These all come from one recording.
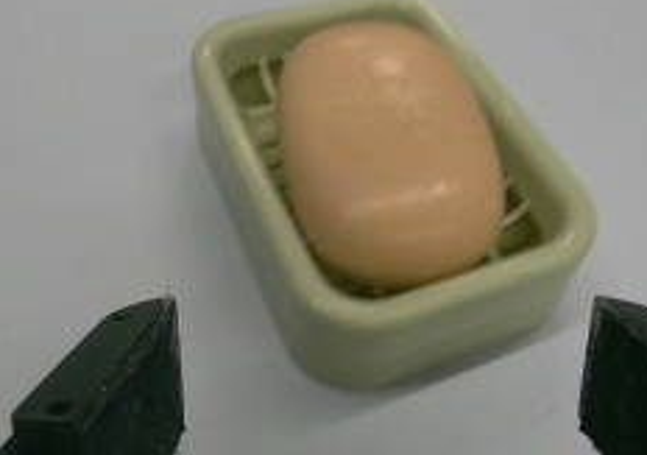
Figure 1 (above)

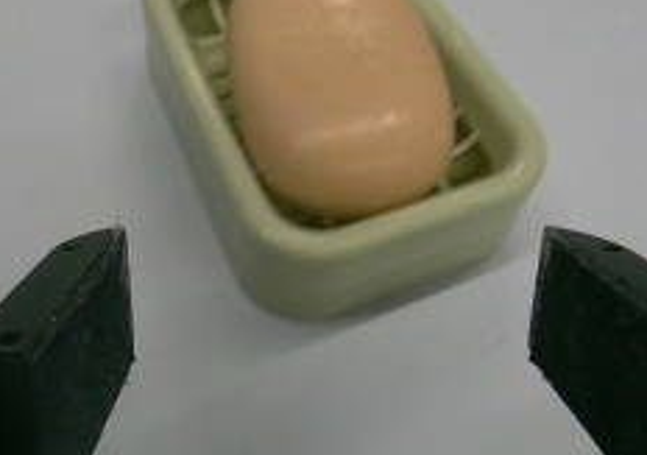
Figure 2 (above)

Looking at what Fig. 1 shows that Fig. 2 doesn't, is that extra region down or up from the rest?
Up.
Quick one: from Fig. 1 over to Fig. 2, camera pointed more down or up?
Down.
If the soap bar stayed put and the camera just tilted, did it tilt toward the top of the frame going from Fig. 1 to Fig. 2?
No.
